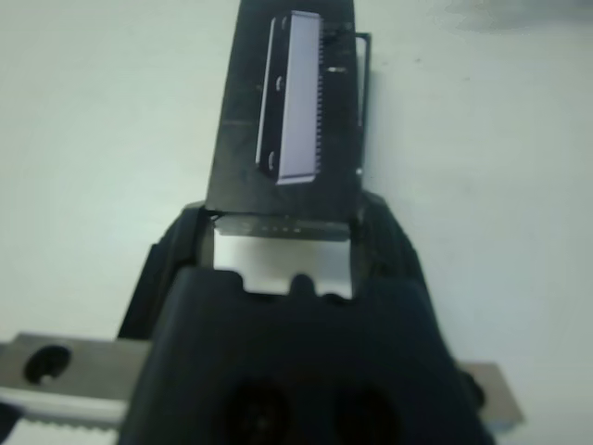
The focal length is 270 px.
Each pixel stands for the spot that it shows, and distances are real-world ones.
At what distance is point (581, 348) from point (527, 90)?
5.43 inches

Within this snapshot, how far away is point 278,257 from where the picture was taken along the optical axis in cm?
13.0

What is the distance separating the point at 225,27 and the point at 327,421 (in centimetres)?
23.9

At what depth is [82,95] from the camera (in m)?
0.187

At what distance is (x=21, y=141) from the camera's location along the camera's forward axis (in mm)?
177

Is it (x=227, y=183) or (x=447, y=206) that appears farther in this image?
(x=447, y=206)

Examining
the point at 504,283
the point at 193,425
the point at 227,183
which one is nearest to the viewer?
the point at 193,425

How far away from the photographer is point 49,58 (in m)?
0.208

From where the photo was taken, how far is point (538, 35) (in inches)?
6.66

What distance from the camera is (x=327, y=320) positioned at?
50mm

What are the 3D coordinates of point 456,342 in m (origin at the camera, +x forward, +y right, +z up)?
(0.111, 0.072, -0.048)

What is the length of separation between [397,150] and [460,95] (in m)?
0.055

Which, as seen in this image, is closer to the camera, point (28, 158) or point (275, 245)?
point (275, 245)

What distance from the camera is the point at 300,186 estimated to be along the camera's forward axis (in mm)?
92

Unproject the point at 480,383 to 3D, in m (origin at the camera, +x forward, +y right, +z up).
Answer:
(0.050, 0.037, -0.030)

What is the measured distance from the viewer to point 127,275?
0.134 m

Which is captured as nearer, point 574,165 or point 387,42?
point 574,165

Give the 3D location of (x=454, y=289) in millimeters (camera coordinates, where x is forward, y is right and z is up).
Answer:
(118, 76, -29)

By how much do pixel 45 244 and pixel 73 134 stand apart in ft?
0.242

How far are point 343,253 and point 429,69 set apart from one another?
0.131 meters

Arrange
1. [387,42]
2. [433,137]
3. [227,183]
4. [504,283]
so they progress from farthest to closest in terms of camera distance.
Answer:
[387,42]
[433,137]
[504,283]
[227,183]

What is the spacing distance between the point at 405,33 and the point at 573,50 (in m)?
0.106

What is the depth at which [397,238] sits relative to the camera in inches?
3.13
